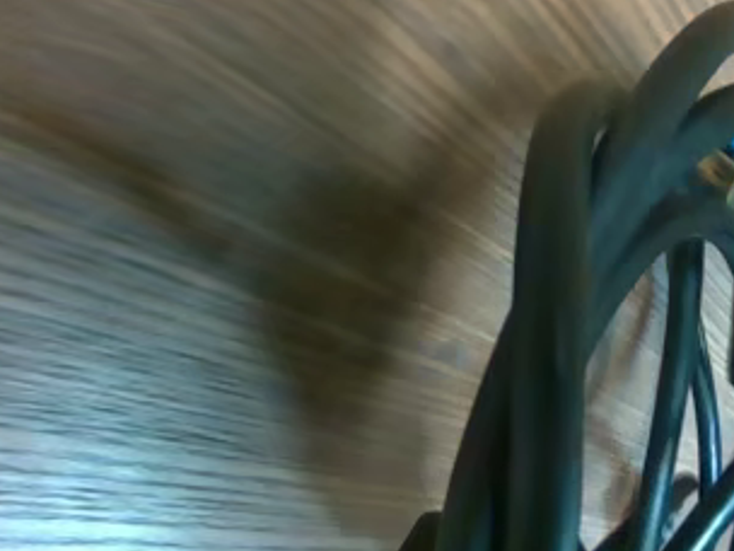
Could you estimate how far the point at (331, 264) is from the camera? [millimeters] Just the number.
117
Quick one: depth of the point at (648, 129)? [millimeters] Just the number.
83
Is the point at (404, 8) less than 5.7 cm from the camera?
no
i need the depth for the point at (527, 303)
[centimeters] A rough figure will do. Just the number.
7
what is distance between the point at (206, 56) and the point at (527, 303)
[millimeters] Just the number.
47
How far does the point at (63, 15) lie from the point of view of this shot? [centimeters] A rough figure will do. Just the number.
8
